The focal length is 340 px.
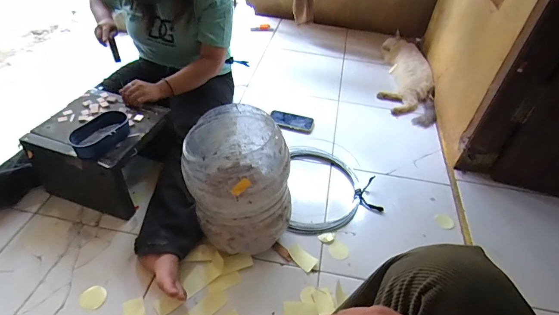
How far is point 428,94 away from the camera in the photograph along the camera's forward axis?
1370 mm

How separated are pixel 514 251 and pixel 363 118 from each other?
657 millimetres

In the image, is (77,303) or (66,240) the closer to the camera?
(77,303)

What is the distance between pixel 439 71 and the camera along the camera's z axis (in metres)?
1.321

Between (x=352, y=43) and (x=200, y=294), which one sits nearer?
(x=200, y=294)

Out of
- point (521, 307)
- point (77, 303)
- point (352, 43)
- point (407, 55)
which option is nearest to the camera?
point (521, 307)

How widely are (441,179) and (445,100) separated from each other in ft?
1.066

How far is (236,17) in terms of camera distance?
1875 mm

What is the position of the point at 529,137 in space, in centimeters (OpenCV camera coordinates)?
(79.9, -6.3, 109.5)

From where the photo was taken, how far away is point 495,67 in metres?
0.917

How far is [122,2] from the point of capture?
1.097m

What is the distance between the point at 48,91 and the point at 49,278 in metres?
0.794

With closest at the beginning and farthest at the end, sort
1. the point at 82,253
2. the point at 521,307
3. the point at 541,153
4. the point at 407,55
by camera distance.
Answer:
the point at 521,307
the point at 82,253
the point at 541,153
the point at 407,55

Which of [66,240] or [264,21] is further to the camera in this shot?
[264,21]

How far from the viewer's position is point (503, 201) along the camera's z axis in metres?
1.029

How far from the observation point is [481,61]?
39.16 inches

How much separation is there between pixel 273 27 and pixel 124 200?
1225 millimetres

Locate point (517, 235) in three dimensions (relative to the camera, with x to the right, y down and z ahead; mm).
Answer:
(713, 234, 1025)

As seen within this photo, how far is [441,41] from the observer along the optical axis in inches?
51.02

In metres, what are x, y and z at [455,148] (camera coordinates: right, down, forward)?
(0.567, -0.030, 1.104)

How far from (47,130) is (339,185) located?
2.687ft

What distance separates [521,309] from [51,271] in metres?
0.936

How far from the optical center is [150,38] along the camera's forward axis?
1077mm
